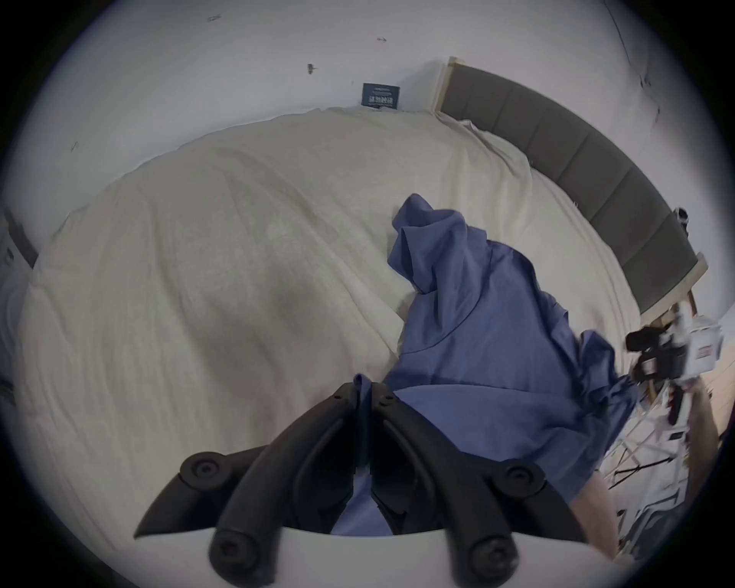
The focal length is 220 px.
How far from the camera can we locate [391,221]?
268 mm

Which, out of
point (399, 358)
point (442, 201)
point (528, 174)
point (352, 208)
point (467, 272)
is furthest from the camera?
point (528, 174)

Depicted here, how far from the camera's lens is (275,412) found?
0.475ft

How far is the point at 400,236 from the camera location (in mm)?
225

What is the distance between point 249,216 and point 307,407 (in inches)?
9.25

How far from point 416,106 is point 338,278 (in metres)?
1.063

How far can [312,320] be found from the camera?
187 mm

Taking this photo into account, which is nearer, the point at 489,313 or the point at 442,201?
the point at 489,313

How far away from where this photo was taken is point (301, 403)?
0.499 ft

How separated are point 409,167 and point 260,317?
359mm

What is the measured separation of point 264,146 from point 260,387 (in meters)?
0.463

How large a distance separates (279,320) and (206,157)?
0.460 m

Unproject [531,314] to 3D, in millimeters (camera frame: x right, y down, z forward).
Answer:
(200, 24, 216)

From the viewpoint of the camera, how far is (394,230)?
10.24 inches

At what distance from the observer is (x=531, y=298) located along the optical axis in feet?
0.738

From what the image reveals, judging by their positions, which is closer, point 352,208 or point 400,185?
point 352,208

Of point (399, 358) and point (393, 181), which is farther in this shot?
point (393, 181)

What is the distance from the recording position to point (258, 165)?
1.018 feet

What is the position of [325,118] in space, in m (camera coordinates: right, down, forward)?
(-0.127, -0.523, 0.496)

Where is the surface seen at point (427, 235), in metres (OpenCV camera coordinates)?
(0.059, -0.059, 0.205)

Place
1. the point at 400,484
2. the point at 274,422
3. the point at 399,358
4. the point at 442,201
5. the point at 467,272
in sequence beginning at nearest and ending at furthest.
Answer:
1. the point at 400,484
2. the point at 274,422
3. the point at 399,358
4. the point at 467,272
5. the point at 442,201

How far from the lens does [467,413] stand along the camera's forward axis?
150 mm

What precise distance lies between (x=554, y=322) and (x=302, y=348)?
0.958 ft
